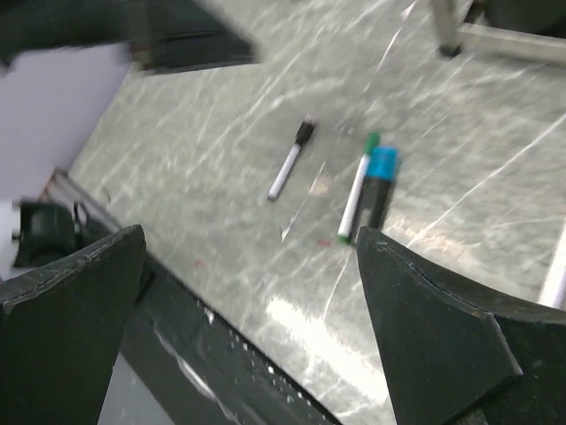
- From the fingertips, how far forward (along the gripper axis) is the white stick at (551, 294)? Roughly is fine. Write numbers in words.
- Four centimetres
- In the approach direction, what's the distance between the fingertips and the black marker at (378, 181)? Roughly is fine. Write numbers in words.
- Seventeen centimetres
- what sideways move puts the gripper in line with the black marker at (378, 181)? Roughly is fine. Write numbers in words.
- Twelve centimetres right
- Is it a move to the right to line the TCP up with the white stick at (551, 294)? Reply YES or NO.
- YES
